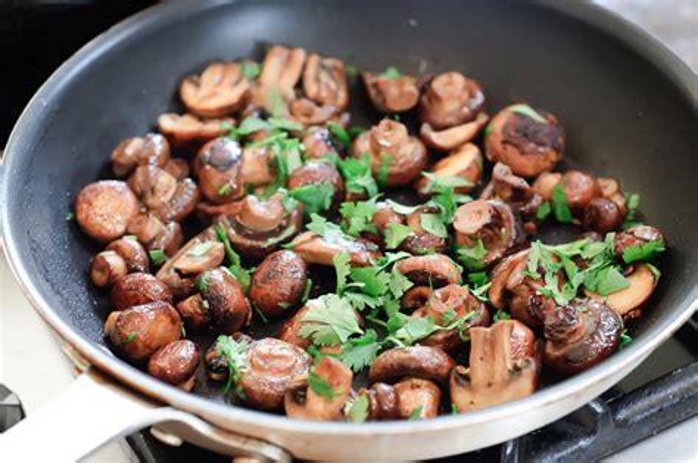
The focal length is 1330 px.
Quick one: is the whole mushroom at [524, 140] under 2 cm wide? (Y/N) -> N
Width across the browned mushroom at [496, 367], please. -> Around 3.7 cm, I'd say.
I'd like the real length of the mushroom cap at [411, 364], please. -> Roughly 3.0 cm.
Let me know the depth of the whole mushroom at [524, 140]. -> I'd say 55.6 cm.
